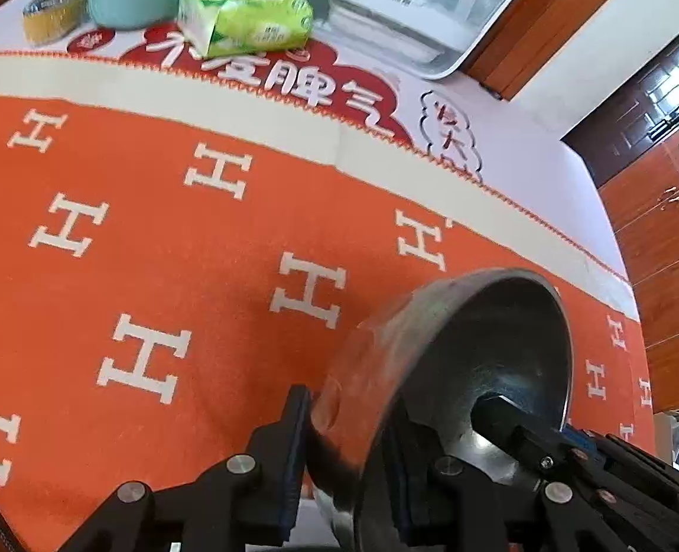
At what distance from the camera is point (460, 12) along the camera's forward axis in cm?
35.5

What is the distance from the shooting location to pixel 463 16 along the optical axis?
14.11 inches

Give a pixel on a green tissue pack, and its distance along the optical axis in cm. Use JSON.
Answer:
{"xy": [249, 17], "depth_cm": 29.4}

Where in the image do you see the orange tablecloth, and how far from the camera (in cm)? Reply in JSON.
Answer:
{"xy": [137, 271], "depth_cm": 19.9}

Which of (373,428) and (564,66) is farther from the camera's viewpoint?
(564,66)

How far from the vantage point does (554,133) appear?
62.7 centimetres

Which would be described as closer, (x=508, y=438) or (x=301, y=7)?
(x=508, y=438)

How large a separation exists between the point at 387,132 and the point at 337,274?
192mm

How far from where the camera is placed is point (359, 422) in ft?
0.259

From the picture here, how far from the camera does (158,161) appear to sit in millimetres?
239

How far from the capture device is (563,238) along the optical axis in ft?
1.387

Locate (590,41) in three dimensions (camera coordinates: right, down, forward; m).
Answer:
(0.436, -0.428, 0.425)

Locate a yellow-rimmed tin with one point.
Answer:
(48, 17)

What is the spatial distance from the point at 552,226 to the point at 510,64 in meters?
0.331

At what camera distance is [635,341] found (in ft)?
1.358

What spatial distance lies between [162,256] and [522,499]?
22.1 cm

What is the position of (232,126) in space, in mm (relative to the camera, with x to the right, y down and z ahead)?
(-90, -128, 281)

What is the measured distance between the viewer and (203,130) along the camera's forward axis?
268mm

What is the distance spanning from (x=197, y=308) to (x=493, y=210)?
1.044 feet

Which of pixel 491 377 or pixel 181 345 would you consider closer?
pixel 491 377

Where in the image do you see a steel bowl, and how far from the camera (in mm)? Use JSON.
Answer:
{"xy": [462, 377], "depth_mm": 140}
